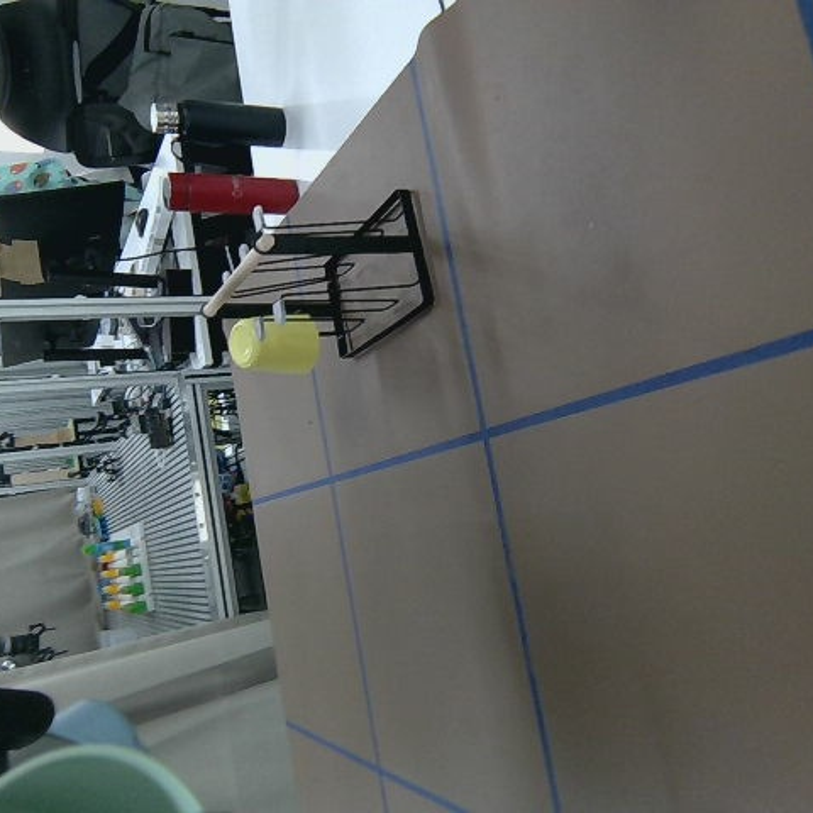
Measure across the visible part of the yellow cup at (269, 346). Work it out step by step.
True size ≈ 10.3 cm
Edges: (229, 346), (319, 346)
Size in the image = 319 - 229 = 90 px
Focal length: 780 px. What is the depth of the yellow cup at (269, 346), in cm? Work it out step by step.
Depth = focal length · true size / size in the image = 780 · 10.3 / 90 = 89.3 cm
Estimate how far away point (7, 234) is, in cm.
206.1
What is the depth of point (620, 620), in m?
0.612
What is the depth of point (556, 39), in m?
0.616
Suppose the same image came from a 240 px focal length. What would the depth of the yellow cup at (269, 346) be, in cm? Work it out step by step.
Depth = focal length · true size / size in the image = 240 · 10.3 / 90 = 27.5 cm
